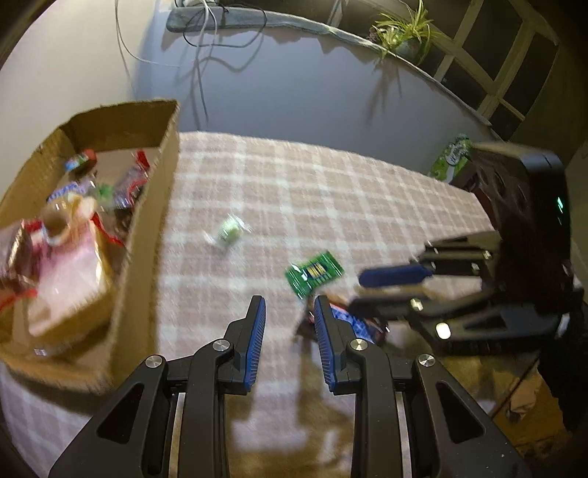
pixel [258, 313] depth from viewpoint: 104 millimetres.
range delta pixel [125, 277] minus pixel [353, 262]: -122 millimetres.
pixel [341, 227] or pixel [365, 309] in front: Pixel [365, 309].
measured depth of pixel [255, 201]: 213 millimetres.
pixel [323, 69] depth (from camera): 501 millimetres.
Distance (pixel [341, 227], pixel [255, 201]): 89 millimetres.
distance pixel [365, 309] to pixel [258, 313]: 78 millimetres.
